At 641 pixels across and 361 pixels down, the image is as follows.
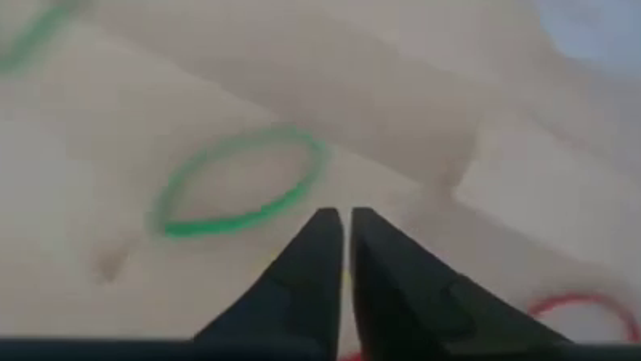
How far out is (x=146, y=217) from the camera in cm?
21.7

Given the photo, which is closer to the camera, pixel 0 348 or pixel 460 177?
pixel 0 348

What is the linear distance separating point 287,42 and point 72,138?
96mm

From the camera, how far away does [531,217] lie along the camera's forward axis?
0.23 m

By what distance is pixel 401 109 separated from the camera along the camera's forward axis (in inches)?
8.61

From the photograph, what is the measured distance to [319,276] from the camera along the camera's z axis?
0.236ft

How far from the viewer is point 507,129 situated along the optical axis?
22.5cm

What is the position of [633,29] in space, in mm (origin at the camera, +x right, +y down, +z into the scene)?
(132, -64, 221)

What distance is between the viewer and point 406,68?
21.5cm

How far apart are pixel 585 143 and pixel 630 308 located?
0.08 m

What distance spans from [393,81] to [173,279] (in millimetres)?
125

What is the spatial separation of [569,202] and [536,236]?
2.1 centimetres

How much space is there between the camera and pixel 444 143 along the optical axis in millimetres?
224

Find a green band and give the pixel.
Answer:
(237, 180)

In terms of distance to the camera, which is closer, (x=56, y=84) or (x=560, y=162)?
(x=56, y=84)

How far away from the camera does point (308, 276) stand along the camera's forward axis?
7.1 centimetres

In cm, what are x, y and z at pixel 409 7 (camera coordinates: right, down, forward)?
(3.6, -7.1, 21.0)

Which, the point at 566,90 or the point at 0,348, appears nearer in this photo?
the point at 0,348
